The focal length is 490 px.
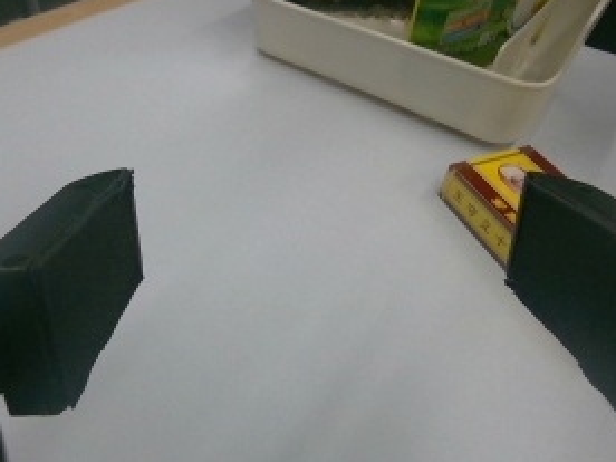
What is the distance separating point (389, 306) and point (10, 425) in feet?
0.52

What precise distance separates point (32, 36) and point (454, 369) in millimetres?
402

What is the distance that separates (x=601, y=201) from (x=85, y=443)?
17.5 centimetres

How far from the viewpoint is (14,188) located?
0.25m

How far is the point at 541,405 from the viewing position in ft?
0.66

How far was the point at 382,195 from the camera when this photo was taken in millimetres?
279

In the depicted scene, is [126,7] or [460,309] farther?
[126,7]

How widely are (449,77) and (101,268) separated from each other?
0.873 ft

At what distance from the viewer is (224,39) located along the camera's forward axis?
394 mm

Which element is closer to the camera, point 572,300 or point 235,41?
point 572,300

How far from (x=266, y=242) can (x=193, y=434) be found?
100mm

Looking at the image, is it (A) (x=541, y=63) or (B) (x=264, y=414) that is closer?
(B) (x=264, y=414)

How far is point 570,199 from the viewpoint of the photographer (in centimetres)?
8.5

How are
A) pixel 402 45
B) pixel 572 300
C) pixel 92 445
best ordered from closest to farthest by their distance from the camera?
pixel 572 300 → pixel 92 445 → pixel 402 45

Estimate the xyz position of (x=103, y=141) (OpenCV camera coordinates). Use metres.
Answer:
(-0.124, -0.054, 0.289)

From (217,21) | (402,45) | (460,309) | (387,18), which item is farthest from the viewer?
(217,21)

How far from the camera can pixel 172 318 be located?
0.689 feet

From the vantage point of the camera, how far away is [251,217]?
257mm

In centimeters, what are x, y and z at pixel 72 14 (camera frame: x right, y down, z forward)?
(-21.2, -19.4, 42.3)

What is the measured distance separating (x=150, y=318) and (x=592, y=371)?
17.3 centimetres

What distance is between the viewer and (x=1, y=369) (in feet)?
0.23

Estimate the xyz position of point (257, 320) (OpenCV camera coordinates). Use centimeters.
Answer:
(-2.2, 3.9, 21.4)

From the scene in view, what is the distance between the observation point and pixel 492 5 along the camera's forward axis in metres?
0.30
